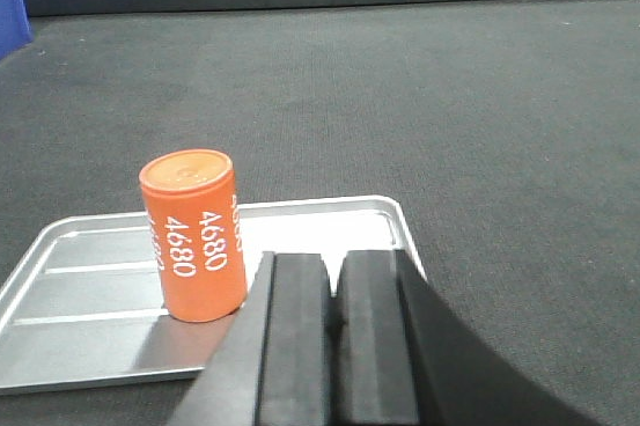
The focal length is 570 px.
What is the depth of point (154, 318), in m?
0.311
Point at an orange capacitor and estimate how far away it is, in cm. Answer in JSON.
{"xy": [186, 185], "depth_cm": 28.3}
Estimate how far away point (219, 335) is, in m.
0.299
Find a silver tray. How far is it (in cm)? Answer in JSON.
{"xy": [79, 320], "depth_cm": 31.4}
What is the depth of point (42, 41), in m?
0.868
